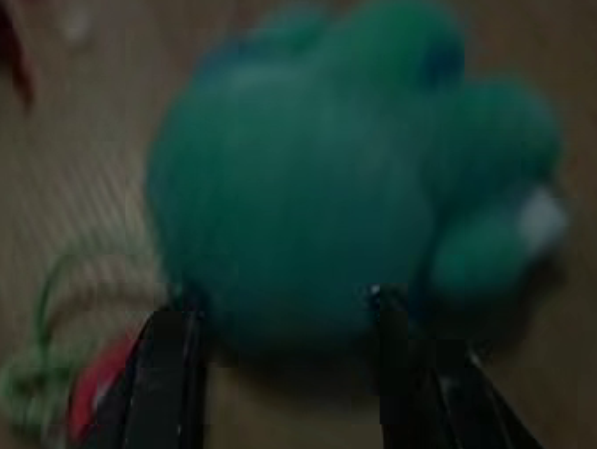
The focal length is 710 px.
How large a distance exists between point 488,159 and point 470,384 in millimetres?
85

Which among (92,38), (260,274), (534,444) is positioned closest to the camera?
(534,444)

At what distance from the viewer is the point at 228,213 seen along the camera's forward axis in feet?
0.492

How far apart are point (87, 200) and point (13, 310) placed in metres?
0.035

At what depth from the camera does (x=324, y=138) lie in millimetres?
149

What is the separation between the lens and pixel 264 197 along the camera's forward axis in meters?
0.148

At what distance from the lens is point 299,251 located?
0.148 m

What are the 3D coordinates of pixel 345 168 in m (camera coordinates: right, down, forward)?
(0.010, -0.011, 0.149)

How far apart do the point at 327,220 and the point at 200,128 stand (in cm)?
3.4

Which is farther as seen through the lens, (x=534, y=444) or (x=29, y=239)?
(x=29, y=239)

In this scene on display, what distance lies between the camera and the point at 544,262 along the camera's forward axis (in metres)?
0.186

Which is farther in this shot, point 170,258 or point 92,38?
point 92,38

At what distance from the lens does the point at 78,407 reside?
0.156 m

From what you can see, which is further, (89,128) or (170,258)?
(89,128)

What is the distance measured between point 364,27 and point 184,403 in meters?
0.112

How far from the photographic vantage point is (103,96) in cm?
20.6

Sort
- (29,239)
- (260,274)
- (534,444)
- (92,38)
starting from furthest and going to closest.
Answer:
(92,38) → (29,239) → (260,274) → (534,444)

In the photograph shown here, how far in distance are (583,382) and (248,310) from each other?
0.265 feet

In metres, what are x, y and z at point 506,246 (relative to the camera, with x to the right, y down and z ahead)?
(0.046, 0.005, 0.163)

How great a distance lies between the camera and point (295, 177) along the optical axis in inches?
5.82

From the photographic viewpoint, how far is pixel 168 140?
0.521 feet

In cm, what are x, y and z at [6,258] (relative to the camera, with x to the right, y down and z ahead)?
(-7.6, 0.9, 17.9)

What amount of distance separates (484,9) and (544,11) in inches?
0.70
